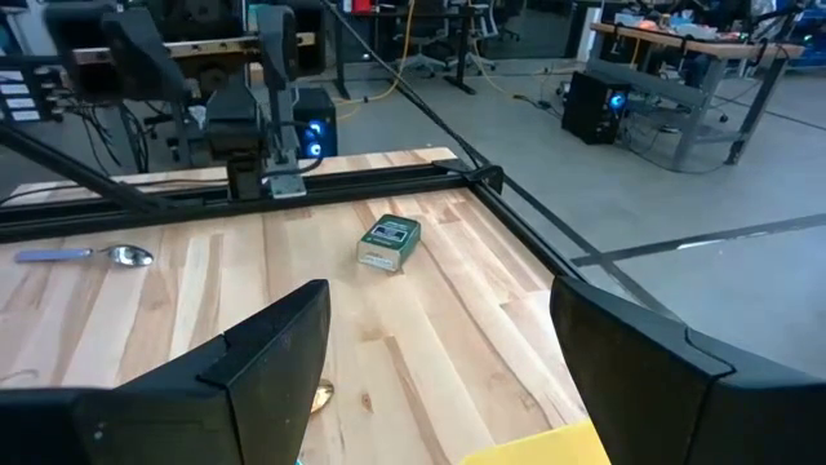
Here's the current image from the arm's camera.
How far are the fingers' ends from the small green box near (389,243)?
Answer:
~427 millimeters.
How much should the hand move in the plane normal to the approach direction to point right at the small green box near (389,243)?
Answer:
39 millimeters to the left; 147 millimeters down.
